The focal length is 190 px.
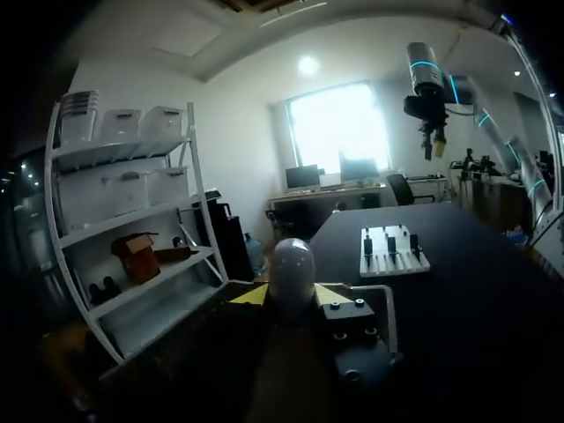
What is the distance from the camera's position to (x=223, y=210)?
1702mm

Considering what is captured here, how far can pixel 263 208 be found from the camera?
2.860m

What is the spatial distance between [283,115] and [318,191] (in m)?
1.864

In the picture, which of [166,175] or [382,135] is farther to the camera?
[382,135]

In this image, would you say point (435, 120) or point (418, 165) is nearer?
point (435, 120)

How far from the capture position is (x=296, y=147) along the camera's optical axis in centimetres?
340.7

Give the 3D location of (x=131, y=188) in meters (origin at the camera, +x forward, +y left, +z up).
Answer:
(0.808, 0.959, 0.166)

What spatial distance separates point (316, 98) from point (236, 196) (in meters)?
2.373

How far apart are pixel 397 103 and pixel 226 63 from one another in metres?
2.732

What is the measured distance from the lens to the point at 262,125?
2.965m

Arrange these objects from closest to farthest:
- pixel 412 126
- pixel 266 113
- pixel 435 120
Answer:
pixel 435 120 → pixel 412 126 → pixel 266 113

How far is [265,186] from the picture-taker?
9.717 feet

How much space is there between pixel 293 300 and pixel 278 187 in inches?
128.56

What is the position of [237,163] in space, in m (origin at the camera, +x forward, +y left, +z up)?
(2.397, 0.723, 0.713)

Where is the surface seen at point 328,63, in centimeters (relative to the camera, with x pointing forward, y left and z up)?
(197.2, -54.5, 218.8)

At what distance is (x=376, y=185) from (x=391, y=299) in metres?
2.413

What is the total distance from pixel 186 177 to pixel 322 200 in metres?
2.105

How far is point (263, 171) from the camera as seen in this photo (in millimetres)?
2921

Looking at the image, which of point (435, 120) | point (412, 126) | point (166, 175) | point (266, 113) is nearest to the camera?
point (435, 120)

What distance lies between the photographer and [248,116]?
8.616 feet

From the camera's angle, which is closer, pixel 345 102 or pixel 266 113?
pixel 345 102

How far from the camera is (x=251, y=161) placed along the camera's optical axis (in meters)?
2.668

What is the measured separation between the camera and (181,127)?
3.628 feet
